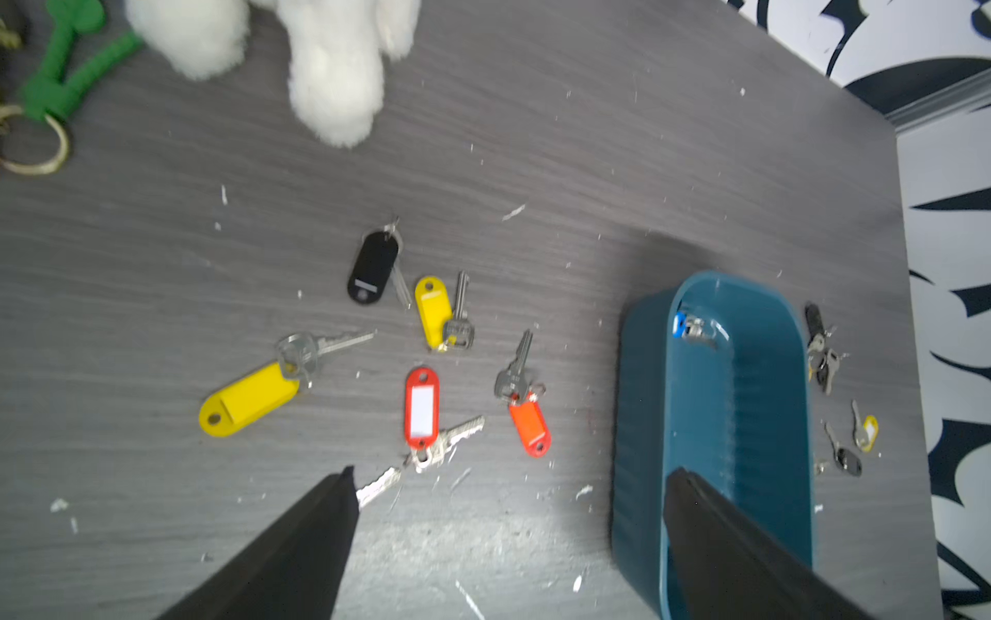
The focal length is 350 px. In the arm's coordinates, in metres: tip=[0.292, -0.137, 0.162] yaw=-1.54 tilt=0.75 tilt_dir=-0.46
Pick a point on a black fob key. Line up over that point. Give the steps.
Black fob key: at (380, 246)
Going straight down, the gripper lands at: (413, 421)
Error right in the image ≈ -0.027 m
Error up in the image ≈ 0.107 m
Image right, in the arm's axes = (cos(yaw), sin(yaw)) = (cos(-1.54), sin(-1.54)) = (0.031, -1.000)
Image up, in the arm's axes = (-sin(yaw), cos(yaw)) = (1.000, 0.031)
Move = error right * image right + error up * image up = -0.027 * (0.031, -1.000) + 0.107 * (1.000, 0.031) = (0.106, 0.030) m
New position = tip + move = (0.292, -0.137) + (0.106, 0.030) = (0.398, -0.107) m
Length of the move = sqrt(0.106^2 + 0.030^2) = 0.110 m
Lined up already (within 0.02 m)? 0.110 >= 0.02, so no
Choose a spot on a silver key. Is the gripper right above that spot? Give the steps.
Silver key: at (511, 380)
Going straight down, the gripper lands at: (413, 421)
Error right in the image ≈ 0.071 m
Error up in the image ≈ 0.024 m
Image right, in the arm's axes = (cos(yaw), sin(yaw)) = (cos(-1.54), sin(-1.54)) = (0.031, -1.000)
Image up, in the arm's axes = (-sin(yaw), cos(yaw)) = (1.000, 0.031)
Move = error right * image right + error up * image up = 0.071 * (0.031, -1.000) + 0.024 * (1.000, 0.031) = (0.026, -0.070) m
New position = tip + move = (0.292, -0.137) + (0.026, -0.070) = (0.318, -0.207) m
Length of the move = sqrt(0.026^2 + (-0.070)^2) = 0.075 m
Lined up (within 0.02 m)? 0.075 >= 0.02, so no
